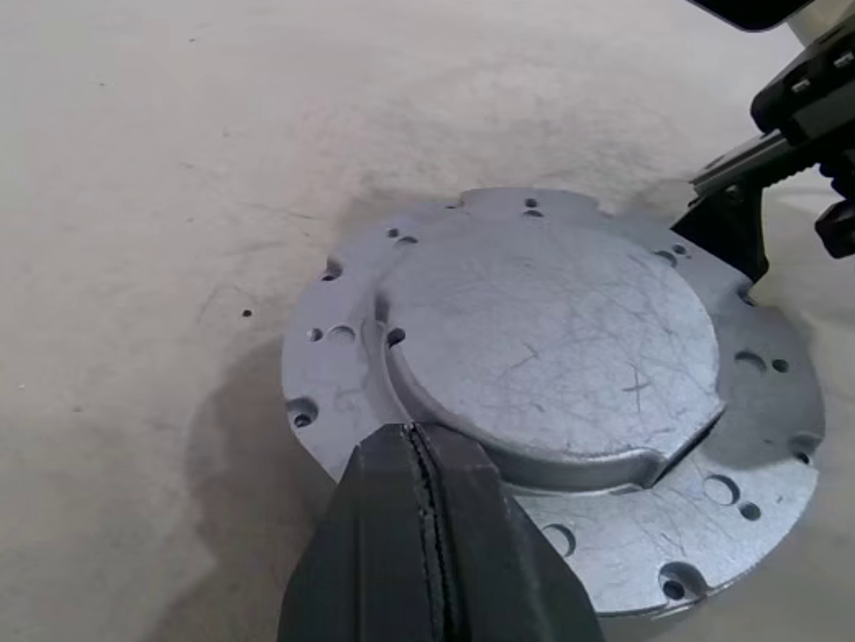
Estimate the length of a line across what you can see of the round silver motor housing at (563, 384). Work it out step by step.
Real size: about 9.4 cm
Edges: (326, 263), (804, 508)
Size in the image = sqrt((804 - 326)^2 + (508 - 263)^2) = 537 px
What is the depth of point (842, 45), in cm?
13.8
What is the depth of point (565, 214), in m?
0.140
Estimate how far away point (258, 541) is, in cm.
12.4
